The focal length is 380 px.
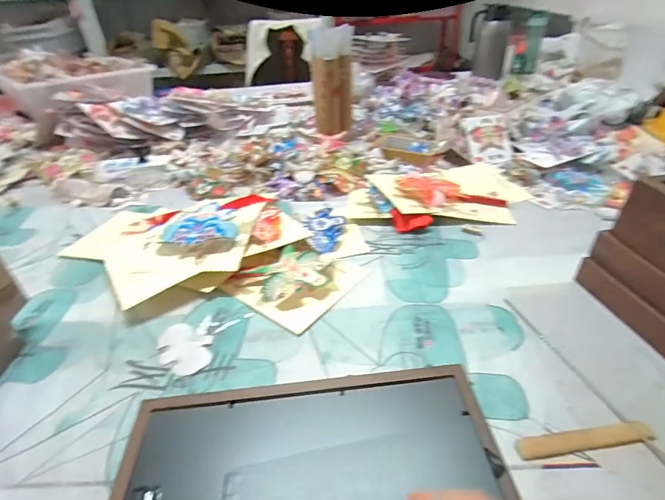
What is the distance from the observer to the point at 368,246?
691mm

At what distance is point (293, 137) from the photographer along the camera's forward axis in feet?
3.615

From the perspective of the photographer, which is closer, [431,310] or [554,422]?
[554,422]

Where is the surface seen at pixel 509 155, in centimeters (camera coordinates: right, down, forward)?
(44.3, -23.6, 95.8)

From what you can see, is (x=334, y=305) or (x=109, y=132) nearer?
(x=334, y=305)

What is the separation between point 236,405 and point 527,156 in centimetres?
88.0

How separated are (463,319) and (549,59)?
1799 mm

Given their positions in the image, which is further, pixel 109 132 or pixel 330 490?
pixel 109 132

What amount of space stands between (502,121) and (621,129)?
320mm

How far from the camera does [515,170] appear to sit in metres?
0.894

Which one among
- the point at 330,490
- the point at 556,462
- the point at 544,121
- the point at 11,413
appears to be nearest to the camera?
the point at 330,490

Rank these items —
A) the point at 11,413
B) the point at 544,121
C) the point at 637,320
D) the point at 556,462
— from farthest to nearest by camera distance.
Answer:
the point at 544,121, the point at 637,320, the point at 11,413, the point at 556,462

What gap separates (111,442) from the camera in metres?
0.423

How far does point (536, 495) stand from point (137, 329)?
52.8 centimetres

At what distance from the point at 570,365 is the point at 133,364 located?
0.561 m

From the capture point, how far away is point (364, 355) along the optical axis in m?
0.499

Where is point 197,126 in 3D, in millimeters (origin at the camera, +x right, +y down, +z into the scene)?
(-429, -391, 1218)

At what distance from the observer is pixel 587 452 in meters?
0.387

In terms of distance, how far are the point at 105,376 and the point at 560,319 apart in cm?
61.9

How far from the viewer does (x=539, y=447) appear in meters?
0.389

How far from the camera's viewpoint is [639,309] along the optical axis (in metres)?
0.504

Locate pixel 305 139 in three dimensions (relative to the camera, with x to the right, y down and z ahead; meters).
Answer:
(-0.077, -0.316, 1.097)

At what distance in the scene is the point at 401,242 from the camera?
2.337 ft
